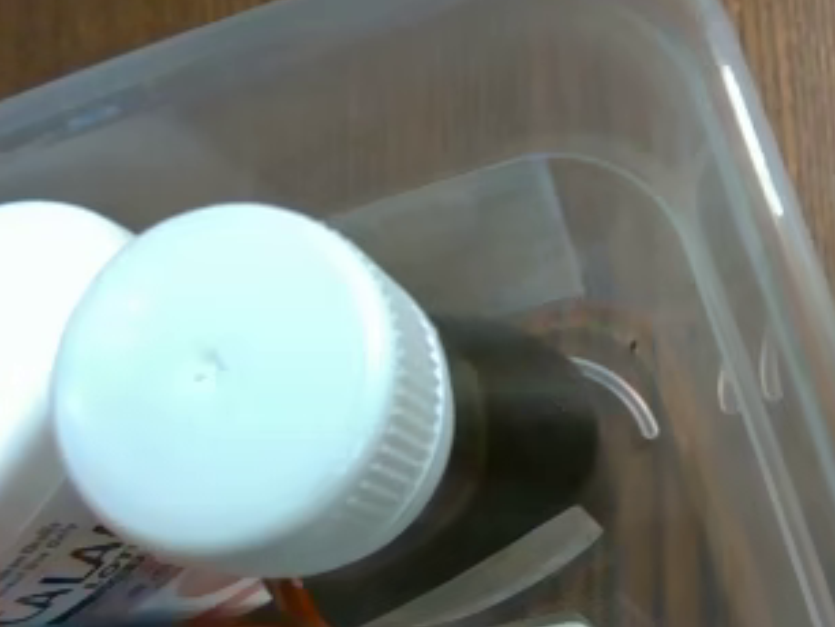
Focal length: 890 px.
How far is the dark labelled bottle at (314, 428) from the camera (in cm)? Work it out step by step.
True size ≈ 2.6 cm
Edges: (236, 572), (392, 285)
Size in pixels = √((392 − 236)² + (572 − 285)²) = 327 px
Distance from the camera = focal length × true size ÷ size in pixels = 890 × 2.6 ÷ 327 = 7.1 cm
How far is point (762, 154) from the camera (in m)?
0.181
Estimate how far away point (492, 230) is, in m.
0.189
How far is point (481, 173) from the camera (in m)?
0.191
